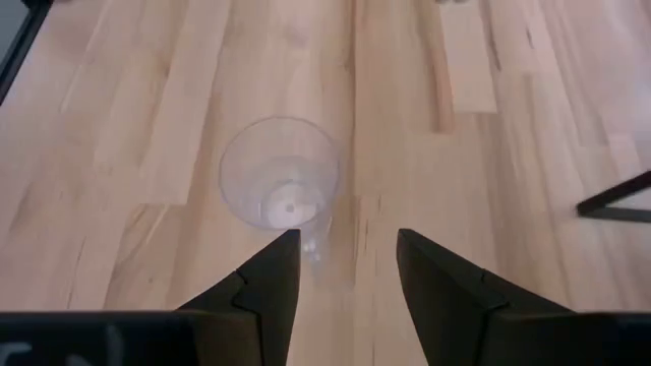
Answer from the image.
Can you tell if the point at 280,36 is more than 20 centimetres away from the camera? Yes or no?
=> yes
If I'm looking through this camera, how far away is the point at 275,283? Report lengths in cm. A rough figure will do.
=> 7 centimetres
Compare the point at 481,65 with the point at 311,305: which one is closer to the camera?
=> the point at 311,305
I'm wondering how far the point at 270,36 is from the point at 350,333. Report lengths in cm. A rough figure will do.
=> 29 centimetres
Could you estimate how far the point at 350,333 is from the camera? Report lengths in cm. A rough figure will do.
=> 24 centimetres
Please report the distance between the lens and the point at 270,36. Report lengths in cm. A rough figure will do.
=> 35 centimetres
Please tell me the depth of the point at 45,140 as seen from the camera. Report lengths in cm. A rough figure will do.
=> 30 centimetres
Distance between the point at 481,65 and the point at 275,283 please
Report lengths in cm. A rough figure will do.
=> 34 centimetres
